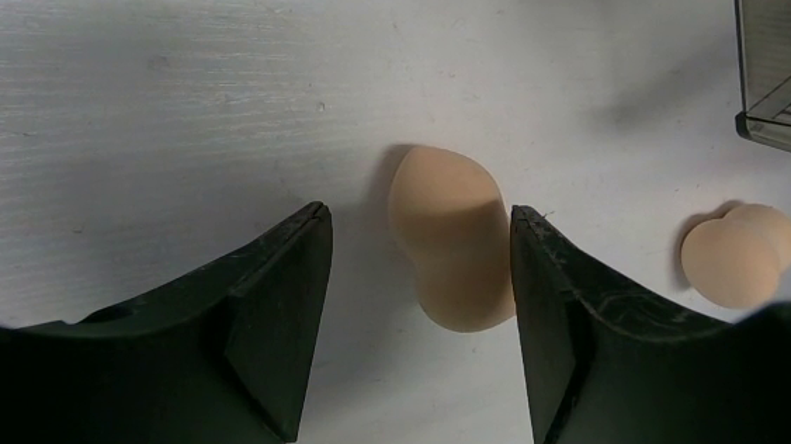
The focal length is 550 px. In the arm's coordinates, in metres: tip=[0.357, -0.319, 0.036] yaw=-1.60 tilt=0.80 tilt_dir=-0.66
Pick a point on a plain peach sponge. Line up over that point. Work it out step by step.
Plain peach sponge: pixel (451, 259)
Spot straight below the gripper: (416, 214)
Gap right in the picture ≈ 0.007 m
Gap up in the picture ≈ -0.012 m
Picture right, in the arm's axes = (cos(yaw), sin(yaw)) = (cos(-1.60), sin(-1.60)) = (-0.029, -1.000)
Picture up, in the arm's axes = (-sin(yaw), cos(yaw)) = (1.000, -0.029)
Move = gap right * picture right + gap up * picture up = 0.007 * (-0.029, -1.000) + (-0.012) * (1.000, -0.029) = (-0.012, -0.007) m
New position = tip + move = (0.357, -0.319) + (-0.012, -0.007) = (0.345, -0.326) m
Distance to move = sqrt((-0.012)^2 + (-0.007)^2) = 0.014 m
Lined up already (within 0.02 m)? 0.014 < 0.02, so yes
